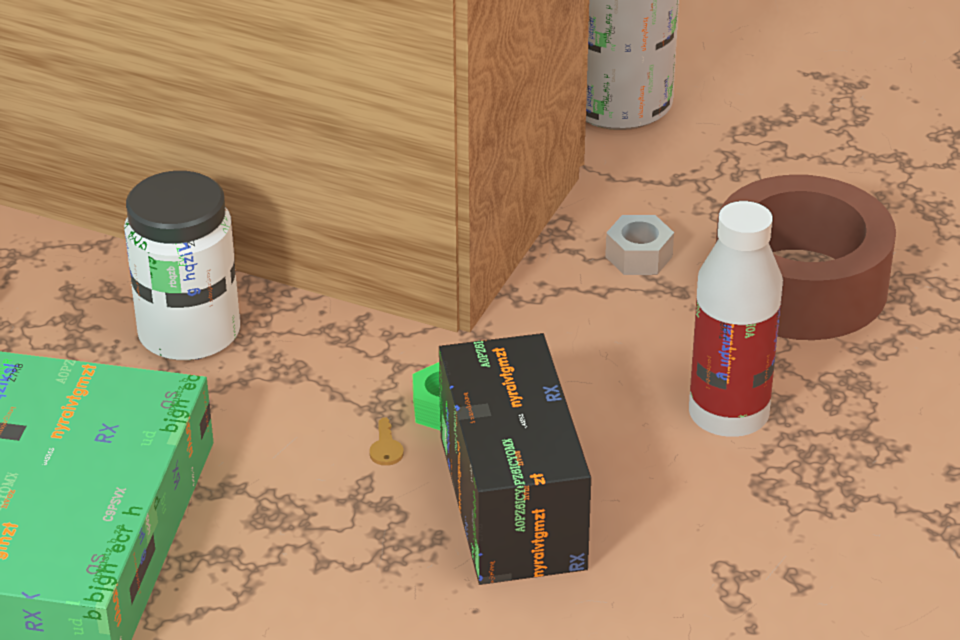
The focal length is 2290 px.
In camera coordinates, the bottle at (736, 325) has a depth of 1.3 m.
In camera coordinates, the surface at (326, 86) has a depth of 1.4 m.
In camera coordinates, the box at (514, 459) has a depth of 1.3 m.
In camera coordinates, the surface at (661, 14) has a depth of 1.6 m.
